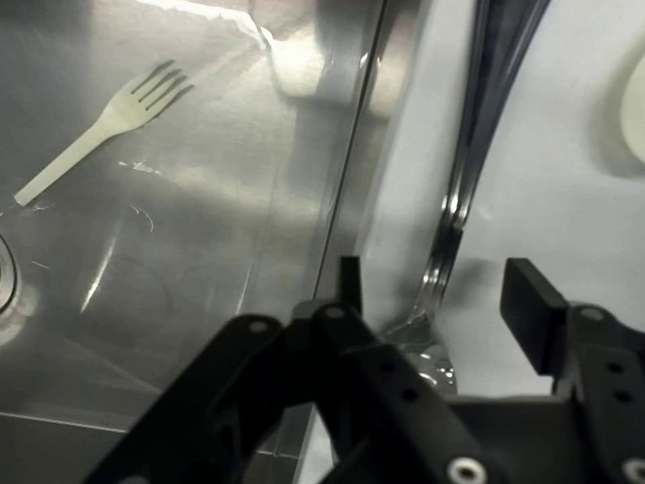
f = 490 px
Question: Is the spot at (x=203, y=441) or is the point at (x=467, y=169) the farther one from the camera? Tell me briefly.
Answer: The point at (x=467, y=169) lies farther out.

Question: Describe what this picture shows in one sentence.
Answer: A black robotic gripper is over a white surface with a shiny metal utensil on it, beside a metal sink basin with a pale fork in it.

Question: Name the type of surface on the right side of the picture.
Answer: A smooth white surface.

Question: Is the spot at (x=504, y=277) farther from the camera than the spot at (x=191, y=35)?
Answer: Nope

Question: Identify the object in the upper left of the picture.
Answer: It is a pale fork.

